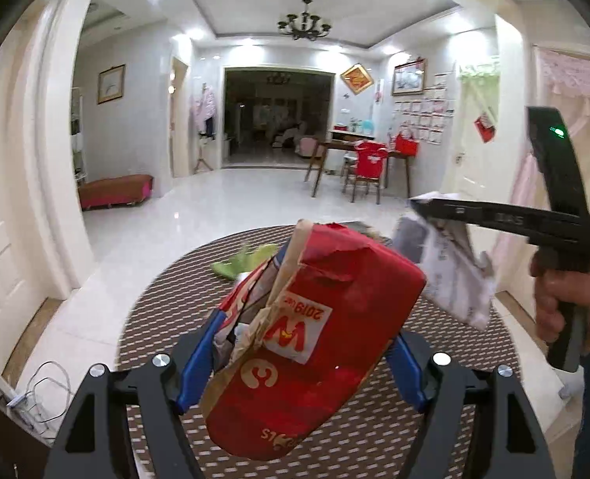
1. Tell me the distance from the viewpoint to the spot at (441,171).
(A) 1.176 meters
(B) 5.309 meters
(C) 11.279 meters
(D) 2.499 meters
D
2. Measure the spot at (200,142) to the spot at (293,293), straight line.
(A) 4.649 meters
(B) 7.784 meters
A
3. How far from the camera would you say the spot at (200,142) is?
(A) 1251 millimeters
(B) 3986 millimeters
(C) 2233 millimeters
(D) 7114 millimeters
B
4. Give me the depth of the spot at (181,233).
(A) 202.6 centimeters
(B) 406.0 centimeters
A
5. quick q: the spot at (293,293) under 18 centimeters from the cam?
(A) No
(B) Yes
B
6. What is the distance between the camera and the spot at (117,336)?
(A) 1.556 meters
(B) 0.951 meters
B
